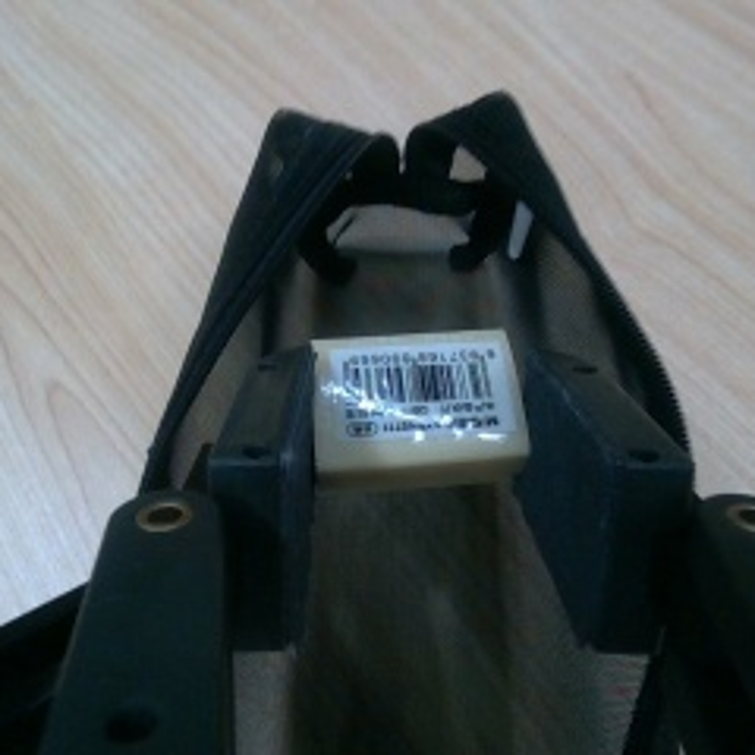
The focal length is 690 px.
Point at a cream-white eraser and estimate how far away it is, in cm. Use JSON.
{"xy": [419, 401], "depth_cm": 8.9}
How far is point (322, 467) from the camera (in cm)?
8.9
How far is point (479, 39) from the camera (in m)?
0.258
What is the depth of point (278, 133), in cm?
16.2
